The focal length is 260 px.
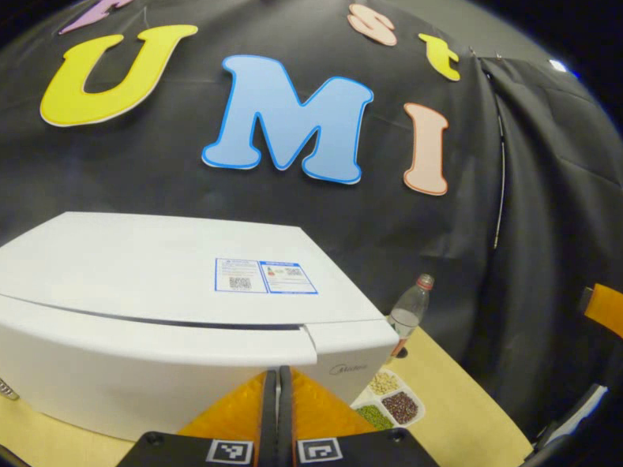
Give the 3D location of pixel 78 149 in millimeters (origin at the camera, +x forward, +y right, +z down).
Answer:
(299, -425, -203)

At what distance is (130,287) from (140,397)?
0.330 feet

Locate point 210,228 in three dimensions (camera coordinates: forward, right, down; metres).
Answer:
(0.325, -0.137, -0.010)

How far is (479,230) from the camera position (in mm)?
708

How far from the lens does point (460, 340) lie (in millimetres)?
761

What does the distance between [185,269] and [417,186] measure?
58.9cm

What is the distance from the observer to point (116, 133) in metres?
0.332

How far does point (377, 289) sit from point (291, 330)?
0.518 meters

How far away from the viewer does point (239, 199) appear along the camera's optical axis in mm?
468

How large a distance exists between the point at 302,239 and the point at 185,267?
0.601 feet

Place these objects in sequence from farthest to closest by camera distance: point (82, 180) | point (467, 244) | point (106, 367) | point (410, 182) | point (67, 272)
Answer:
point (467, 244)
point (410, 182)
point (82, 180)
point (67, 272)
point (106, 367)

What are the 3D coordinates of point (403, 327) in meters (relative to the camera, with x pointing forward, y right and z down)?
(0.434, 0.183, 0.199)

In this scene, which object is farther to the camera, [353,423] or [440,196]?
[440,196]

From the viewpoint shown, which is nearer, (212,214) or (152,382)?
(152,382)

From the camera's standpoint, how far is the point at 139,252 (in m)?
0.214

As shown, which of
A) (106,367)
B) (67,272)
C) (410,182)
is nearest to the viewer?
(106,367)

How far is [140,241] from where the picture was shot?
238 mm

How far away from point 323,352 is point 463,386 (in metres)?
0.534

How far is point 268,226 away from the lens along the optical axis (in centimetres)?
38.3

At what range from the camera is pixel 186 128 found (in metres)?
0.396

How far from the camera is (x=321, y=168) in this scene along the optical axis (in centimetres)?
51.0

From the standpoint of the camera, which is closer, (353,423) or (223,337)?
(353,423)

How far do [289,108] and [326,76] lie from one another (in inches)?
5.66
